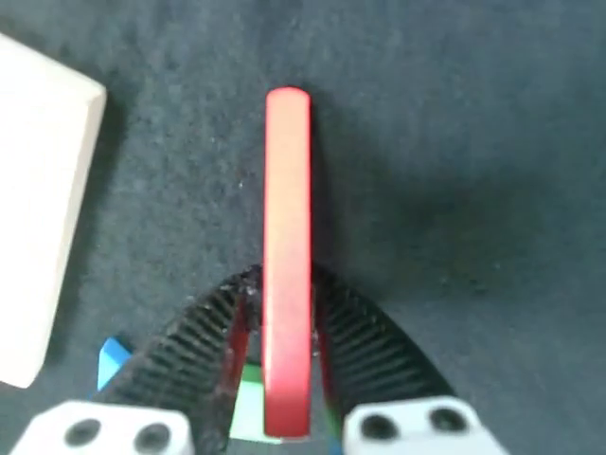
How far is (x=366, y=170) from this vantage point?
104 mm

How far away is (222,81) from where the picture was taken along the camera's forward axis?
3.71 inches

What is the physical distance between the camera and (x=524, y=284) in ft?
0.393

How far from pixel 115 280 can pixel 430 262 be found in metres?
0.093

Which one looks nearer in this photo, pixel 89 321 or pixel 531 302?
pixel 531 302

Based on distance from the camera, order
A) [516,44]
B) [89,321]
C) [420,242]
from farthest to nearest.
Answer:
[89,321], [420,242], [516,44]

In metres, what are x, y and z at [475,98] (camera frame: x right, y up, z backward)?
(0.038, 0.026, -0.092)

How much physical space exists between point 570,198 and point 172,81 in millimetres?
97

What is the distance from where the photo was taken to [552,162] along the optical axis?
0.099 m

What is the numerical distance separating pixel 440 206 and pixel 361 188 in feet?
0.067

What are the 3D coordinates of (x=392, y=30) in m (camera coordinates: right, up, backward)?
(0.019, 0.038, -0.086)

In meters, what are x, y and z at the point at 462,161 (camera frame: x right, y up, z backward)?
(0.038, 0.014, -0.100)

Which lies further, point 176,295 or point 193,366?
point 176,295

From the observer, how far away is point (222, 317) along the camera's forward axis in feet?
0.340

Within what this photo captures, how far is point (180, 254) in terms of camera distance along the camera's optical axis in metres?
0.124

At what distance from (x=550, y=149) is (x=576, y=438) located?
4.90 inches

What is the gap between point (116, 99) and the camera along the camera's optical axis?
3.89 inches

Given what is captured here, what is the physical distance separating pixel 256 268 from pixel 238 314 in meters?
0.017

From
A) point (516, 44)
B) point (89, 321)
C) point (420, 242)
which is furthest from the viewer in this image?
point (89, 321)

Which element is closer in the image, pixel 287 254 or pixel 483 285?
pixel 287 254

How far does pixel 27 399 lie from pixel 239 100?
160 mm

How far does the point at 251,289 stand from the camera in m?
0.112

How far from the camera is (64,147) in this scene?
3.98 inches
